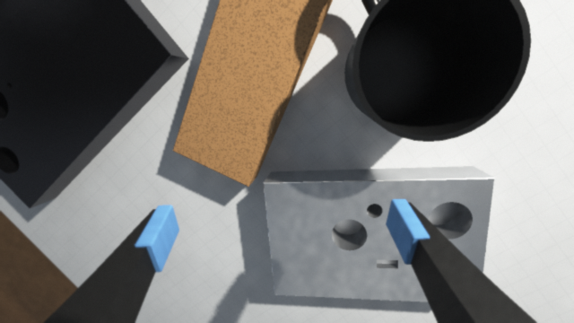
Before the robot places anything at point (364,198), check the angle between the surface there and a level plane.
around 0°
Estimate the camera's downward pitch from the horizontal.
around 73°
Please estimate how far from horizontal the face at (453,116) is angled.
around 90°
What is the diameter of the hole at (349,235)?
around 3 cm
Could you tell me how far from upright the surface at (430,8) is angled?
around 0°
